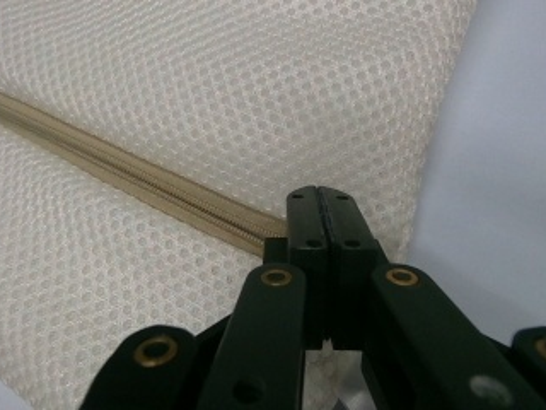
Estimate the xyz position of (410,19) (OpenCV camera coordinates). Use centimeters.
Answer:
(4.8, -6.5, 12.8)

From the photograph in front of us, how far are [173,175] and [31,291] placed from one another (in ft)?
0.179

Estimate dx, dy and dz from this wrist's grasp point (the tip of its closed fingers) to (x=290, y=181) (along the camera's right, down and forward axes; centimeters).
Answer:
(-0.6, -1.4, 0.9)

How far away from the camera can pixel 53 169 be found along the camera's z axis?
0.463 feet

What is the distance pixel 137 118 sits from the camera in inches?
5.44

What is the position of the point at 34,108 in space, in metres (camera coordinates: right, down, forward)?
(-0.097, -0.040, 0.154)

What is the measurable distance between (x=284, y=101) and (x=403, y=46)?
4.6 centimetres

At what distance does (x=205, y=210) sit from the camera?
11.6cm

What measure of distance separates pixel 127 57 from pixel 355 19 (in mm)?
90

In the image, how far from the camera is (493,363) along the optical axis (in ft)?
0.163

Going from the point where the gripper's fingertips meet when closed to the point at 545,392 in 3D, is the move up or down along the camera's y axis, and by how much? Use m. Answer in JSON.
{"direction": "down", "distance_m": 0.020}

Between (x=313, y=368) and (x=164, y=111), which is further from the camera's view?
(x=164, y=111)

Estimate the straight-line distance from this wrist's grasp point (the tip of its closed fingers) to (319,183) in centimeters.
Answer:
1.5

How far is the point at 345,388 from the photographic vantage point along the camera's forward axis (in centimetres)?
8.8

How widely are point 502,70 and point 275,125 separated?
0.086 m

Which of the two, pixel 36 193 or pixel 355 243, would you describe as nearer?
pixel 355 243

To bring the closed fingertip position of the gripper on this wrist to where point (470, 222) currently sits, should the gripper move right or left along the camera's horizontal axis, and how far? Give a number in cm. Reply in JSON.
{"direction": "right", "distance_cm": 5.1}

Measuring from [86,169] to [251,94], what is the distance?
6.8 centimetres

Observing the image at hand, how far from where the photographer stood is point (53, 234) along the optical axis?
0.124m

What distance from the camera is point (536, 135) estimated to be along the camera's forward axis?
123mm

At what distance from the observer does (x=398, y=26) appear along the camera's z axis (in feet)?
0.428

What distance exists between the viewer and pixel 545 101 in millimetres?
126

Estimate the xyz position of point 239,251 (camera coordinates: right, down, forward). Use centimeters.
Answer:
(-0.9, 1.3, 10.3)

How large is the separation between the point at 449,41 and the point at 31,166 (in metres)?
0.160
